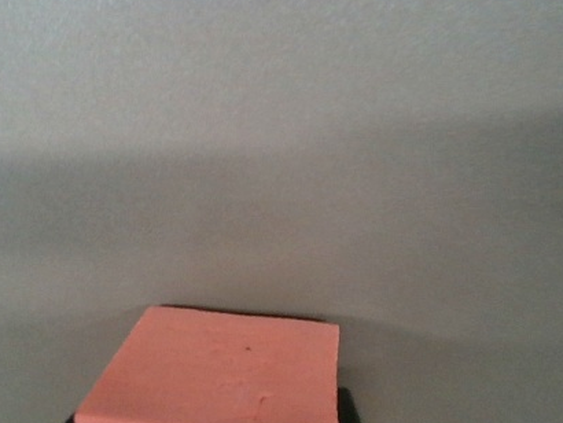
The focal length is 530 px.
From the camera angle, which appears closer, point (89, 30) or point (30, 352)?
point (89, 30)

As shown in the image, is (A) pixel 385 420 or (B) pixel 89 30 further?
(A) pixel 385 420

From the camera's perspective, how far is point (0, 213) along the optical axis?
16.7 centimetres

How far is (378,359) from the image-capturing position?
6.97 inches

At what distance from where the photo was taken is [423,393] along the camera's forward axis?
18.0 centimetres

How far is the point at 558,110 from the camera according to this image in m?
0.15

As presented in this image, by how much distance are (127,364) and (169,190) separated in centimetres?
5.5

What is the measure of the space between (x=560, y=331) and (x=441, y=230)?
0.05 metres

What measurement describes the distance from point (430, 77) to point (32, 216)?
0.424 ft

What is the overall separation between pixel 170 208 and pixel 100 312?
45mm

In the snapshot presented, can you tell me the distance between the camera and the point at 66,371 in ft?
0.60

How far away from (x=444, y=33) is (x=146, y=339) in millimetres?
118

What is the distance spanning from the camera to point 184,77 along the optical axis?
15.5 centimetres

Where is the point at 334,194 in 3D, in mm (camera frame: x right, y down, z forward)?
(16, -5, 163)

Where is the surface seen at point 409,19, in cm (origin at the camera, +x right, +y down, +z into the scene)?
(3.5, -5.3, 14.9)

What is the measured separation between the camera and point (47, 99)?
0.517 feet

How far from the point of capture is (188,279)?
17.1 centimetres

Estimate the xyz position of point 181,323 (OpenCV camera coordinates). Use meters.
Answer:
(-0.030, 0.033, 0.156)

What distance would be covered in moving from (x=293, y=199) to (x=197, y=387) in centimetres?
6.3

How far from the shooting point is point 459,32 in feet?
0.49

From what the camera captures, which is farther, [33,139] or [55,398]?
[55,398]
